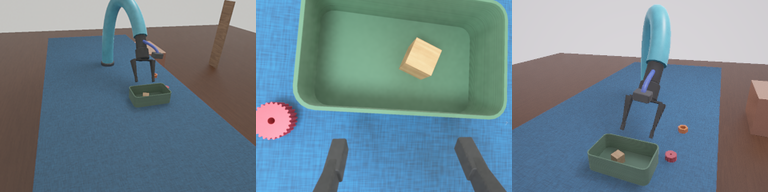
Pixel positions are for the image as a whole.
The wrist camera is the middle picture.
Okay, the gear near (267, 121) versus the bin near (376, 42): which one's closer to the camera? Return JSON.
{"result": "gear"}
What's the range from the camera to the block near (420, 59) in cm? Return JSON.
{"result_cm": 16.7}
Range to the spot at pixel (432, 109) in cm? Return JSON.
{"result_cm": 19.6}
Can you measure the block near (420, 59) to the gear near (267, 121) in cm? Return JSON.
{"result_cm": 15.8}
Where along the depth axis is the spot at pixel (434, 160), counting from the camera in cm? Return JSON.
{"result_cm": 19.7}
